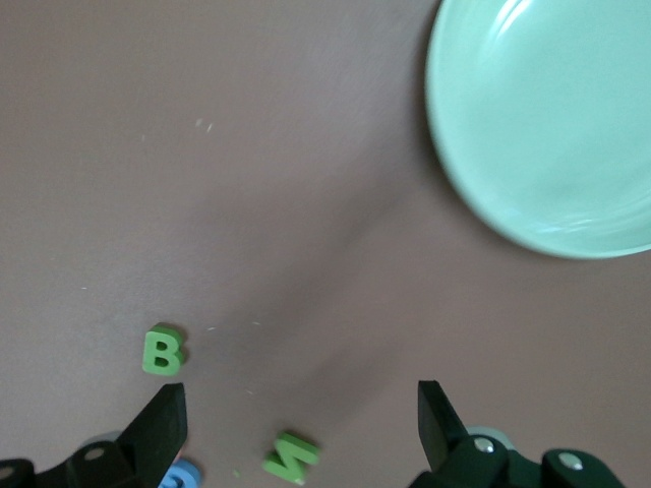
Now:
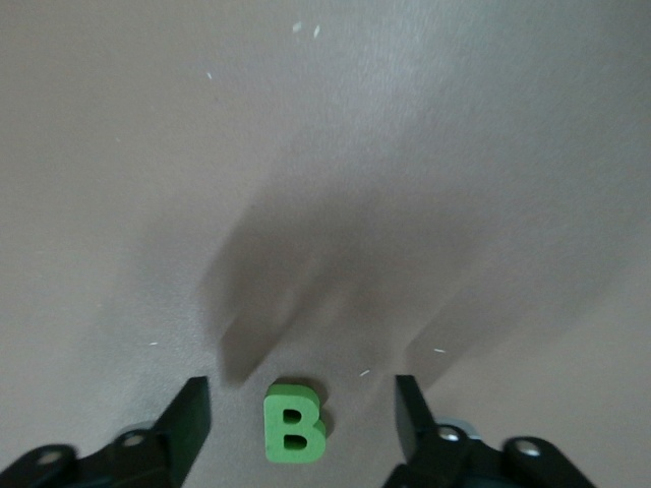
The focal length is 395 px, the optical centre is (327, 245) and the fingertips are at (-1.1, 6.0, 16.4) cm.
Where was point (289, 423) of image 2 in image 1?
[159, 350]
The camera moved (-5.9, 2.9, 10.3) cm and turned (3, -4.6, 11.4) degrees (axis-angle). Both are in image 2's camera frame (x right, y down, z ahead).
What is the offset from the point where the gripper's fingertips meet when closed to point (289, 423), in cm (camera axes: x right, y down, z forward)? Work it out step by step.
In image 1: (159, 350)
Lens distortion: small
Corrected for the turn = (159, 350) rotated by (-3, 4.6, -11.4) degrees = (218, 397)
Parallax in x = 218 - 289 = -71 px
Pixels from centre = 218 - 327 = -109 px
Depth = (focal length · move right - pixels from centre · move ahead) / parallax = (395 · (-5.9) - (-109) · 10.3) / (-71) = (-2330.5 - (-1122.7)) / (-71) = -1207.8 / (-71) = 17.0 cm
Right of the camera = (x - centre x) · depth / focal length = (289 - 327) · 17.0 / 395 = -1.6 cm
Down from the camera = (y - centre y) · depth / focal length = (423 - 245) · 17.0 / 395 = 7.7 cm
Offset = (right, down, depth) - fingertips = (-1.6, 7.7, 17.0) - (-1.1, 6.0, 16.4) = (-0.5, 1.7, 0.6) cm
Between the fingers? maybe
